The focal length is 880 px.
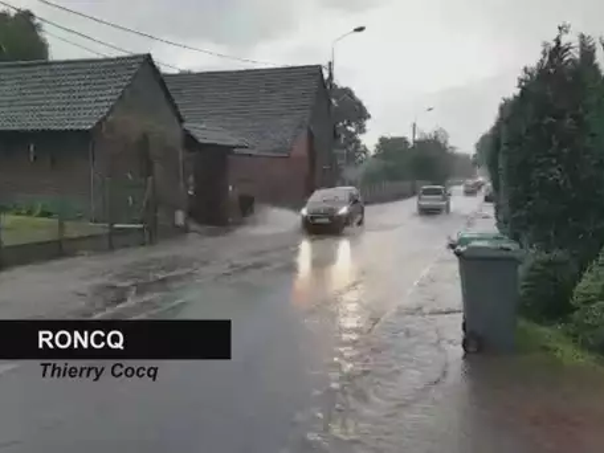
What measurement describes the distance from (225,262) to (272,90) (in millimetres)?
33922

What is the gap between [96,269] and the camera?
57.0 ft

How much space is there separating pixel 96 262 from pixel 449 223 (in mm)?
20206

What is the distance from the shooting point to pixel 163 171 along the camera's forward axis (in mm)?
32934

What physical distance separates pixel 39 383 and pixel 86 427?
1.41 meters

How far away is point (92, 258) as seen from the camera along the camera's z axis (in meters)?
19.7

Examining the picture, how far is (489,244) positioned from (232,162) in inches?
1173

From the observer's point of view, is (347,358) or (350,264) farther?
(350,264)

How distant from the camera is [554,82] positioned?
420 inches

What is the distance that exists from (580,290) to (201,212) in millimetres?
27721

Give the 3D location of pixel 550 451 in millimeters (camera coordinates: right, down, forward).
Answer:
(1644, 1487, 5760)

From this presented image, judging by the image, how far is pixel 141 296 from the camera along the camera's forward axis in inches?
523

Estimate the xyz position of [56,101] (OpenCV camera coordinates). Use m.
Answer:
(-8.32, -4.24, 30.19)

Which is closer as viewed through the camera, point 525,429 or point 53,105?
point 525,429

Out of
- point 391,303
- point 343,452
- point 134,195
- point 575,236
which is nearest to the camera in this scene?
point 343,452

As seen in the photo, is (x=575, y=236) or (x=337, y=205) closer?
(x=575, y=236)

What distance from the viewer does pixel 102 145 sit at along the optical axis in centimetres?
2922

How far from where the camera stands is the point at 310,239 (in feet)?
88.5

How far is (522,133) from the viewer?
10.7 metres

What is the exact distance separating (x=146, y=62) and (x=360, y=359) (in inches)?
968

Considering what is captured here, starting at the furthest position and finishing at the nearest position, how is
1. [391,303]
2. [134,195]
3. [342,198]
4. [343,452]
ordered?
[342,198], [134,195], [391,303], [343,452]

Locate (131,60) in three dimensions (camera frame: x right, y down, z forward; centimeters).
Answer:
(-594, -581, 3103)

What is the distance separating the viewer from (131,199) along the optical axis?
86.5 ft
